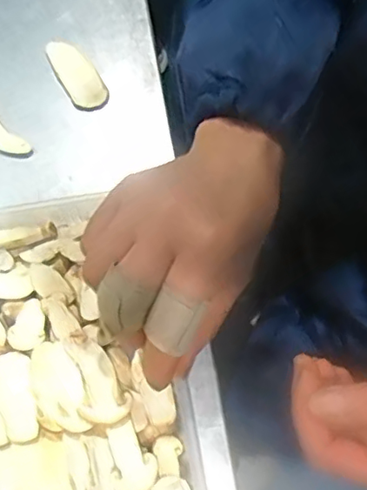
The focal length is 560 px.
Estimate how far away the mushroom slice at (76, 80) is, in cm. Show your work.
Edges: (55, 41), (98, 110)
Actual size ≈ 5.7 cm
Apparent size = √((98 - 55)² + (110 - 41)²) = 81 px
Distance from the camera = focal length · actual size / apparent size = 560 · 5.7 / 81 = 39.4 cm
